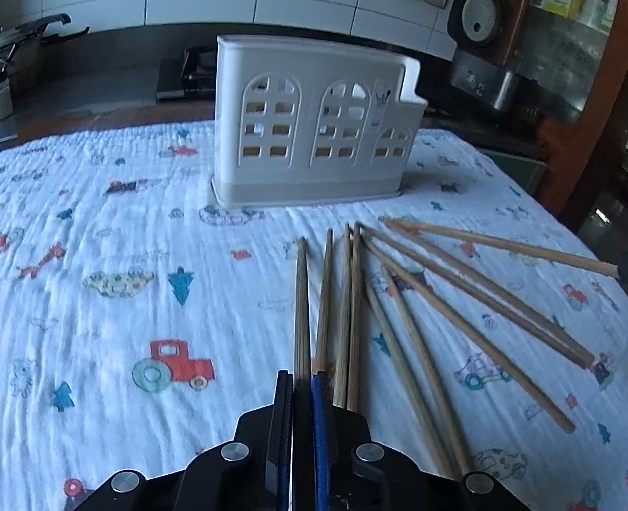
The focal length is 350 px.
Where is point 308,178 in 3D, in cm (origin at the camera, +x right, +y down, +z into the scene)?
(-0.5, -6.9, 31.1)

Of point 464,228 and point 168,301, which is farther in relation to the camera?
point 464,228

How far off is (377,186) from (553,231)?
0.27 meters

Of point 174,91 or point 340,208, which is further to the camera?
point 174,91

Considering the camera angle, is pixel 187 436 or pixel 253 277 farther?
pixel 253 277

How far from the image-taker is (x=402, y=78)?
27.4 centimetres

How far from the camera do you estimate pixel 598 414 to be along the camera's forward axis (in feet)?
0.63

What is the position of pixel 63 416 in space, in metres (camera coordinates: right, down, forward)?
(-0.132, 0.081, 0.138)

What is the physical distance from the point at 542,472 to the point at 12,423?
313mm

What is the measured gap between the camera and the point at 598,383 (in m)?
0.22

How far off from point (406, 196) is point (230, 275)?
0.23 metres

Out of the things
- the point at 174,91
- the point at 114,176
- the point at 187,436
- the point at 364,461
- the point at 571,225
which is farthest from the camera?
the point at 571,225

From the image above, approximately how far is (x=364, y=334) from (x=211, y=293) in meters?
0.10

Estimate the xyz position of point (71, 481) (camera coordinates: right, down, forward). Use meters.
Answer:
(-0.117, 0.105, 0.114)

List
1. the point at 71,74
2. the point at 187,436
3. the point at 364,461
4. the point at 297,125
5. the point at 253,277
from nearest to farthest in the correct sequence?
the point at 364,461 → the point at 187,436 → the point at 253,277 → the point at 297,125 → the point at 71,74

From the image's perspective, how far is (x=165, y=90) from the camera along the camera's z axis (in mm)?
610

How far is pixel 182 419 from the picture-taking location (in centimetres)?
15.5

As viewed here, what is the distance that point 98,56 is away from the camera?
0.77 metres

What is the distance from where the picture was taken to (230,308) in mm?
217

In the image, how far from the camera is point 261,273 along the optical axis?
245 millimetres

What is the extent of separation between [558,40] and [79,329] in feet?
4.83

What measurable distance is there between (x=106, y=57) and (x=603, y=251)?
2070 mm

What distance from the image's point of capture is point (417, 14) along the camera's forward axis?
103.6 centimetres
